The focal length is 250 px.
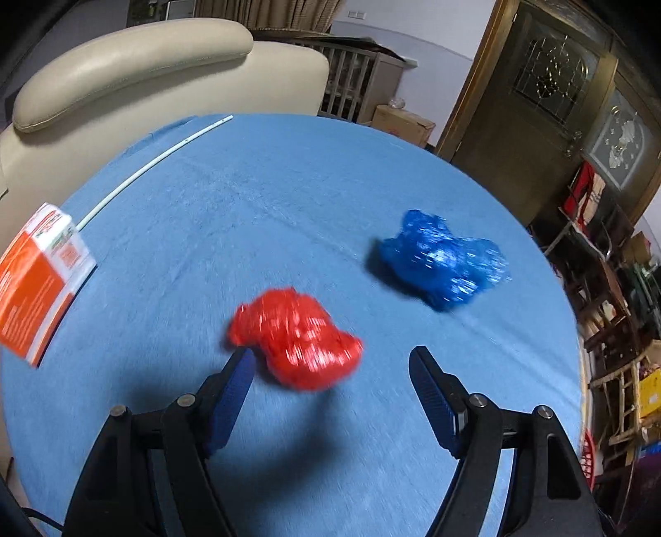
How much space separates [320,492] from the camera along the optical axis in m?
0.124

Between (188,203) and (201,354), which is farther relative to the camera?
(188,203)

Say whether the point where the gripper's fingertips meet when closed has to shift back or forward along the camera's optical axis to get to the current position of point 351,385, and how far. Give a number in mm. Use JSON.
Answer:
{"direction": "forward", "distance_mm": 45}

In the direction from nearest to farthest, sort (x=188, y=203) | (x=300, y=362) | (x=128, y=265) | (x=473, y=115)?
1. (x=300, y=362)
2. (x=128, y=265)
3. (x=188, y=203)
4. (x=473, y=115)

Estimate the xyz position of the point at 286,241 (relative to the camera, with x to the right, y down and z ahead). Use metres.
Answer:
(-0.042, -0.042, 0.246)

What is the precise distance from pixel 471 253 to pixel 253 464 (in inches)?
9.92

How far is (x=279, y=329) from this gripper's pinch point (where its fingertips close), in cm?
3.0

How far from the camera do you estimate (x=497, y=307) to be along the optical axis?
0.257 m

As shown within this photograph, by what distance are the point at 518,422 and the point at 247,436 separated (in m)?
0.152

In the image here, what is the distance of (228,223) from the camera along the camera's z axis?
245 millimetres

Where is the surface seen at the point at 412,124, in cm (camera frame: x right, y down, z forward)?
(65.5, -126.3, 165.0)

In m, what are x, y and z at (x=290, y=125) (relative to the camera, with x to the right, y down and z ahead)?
(-0.080, -0.325, 0.443)

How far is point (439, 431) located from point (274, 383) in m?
0.121

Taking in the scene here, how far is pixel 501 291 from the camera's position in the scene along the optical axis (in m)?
0.277

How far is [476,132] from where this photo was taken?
172.6cm

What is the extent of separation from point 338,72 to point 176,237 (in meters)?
1.984

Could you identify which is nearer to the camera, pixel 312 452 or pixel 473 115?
pixel 312 452

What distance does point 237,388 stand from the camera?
0.092 m

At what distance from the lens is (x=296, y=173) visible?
0.328 metres

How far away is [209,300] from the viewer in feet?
0.624

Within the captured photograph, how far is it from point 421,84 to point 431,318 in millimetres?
2481

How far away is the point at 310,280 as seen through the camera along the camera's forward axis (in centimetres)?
22.3

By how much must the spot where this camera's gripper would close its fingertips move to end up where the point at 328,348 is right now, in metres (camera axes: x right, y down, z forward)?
(-0.001, 0.002, 0.010)

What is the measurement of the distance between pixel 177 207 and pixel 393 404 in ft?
0.973

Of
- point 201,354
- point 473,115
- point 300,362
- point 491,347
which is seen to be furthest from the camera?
point 473,115

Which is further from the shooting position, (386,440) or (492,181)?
(492,181)

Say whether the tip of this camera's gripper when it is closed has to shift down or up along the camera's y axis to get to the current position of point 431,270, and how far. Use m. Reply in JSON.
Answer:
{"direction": "up", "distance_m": 0.046}
